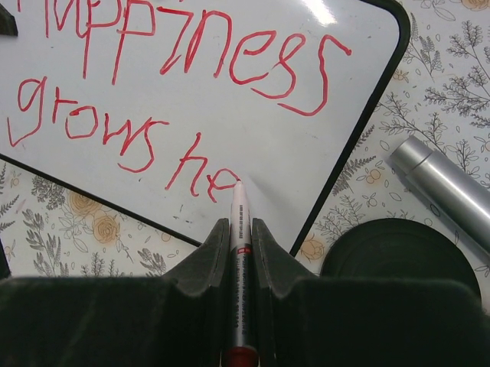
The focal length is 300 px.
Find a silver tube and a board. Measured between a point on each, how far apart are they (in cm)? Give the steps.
Silver tube: at (439, 180), depth ~ 22.2 cm
Board: at (145, 105), depth ~ 21.9 cm
Offset across the image ~ 22.5 cm
Depth offset = 22.2 - 21.9 = 0.3 cm
Straight-line distance = sqrt(offset across the image**2 + depth offset**2) = sqrt(22.5**2 + 0.3**2) = 22.5 cm
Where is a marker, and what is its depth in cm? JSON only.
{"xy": [240, 353], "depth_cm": 7.5}
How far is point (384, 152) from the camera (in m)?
0.26
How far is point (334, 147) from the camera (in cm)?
20.1
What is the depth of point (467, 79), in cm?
25.7
